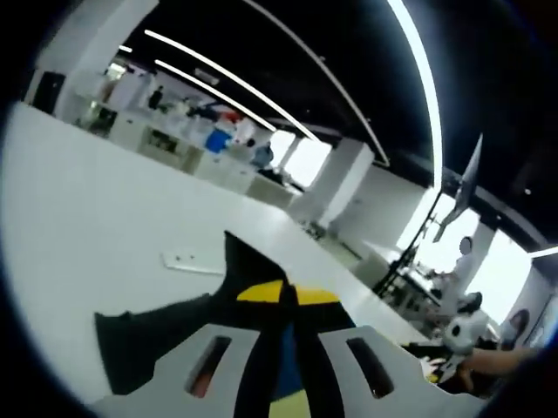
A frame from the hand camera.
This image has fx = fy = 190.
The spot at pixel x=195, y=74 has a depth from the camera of 4.36 meters.
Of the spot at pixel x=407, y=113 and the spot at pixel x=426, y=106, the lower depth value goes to the spot at pixel x=426, y=106.
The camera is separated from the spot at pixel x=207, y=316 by 0.22 meters.
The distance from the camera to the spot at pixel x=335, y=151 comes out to 4.67 meters.
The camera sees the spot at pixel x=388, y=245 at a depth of 3.99 meters.
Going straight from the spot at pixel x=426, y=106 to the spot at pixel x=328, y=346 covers 3.14 meters.
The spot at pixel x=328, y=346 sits 0.05 meters from the camera.
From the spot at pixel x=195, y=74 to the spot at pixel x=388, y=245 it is 7.53 meters.
